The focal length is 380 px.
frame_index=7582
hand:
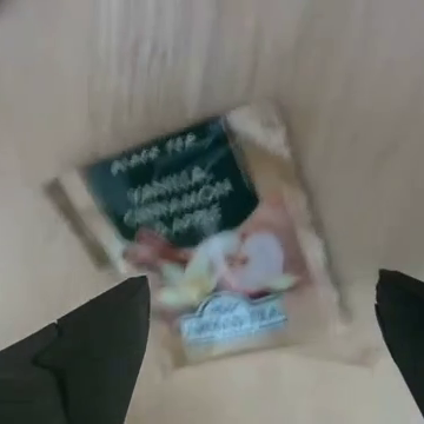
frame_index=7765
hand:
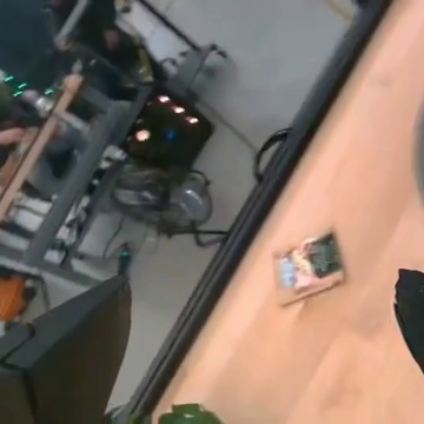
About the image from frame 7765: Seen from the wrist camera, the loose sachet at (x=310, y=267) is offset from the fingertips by 7.6 cm to the right.
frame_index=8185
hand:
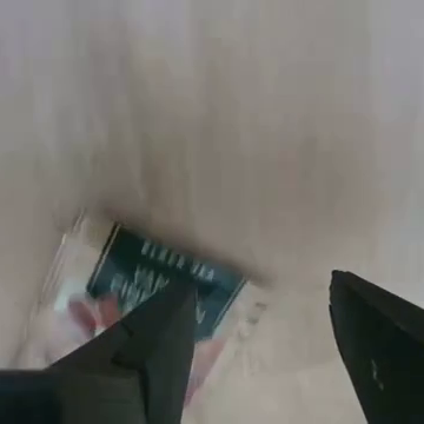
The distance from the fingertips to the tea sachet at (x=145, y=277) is 3.3 cm.
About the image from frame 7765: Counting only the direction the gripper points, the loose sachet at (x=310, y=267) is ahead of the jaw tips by 24.8 cm.
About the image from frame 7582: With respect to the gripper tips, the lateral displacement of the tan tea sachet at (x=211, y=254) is 1.4 cm to the left.
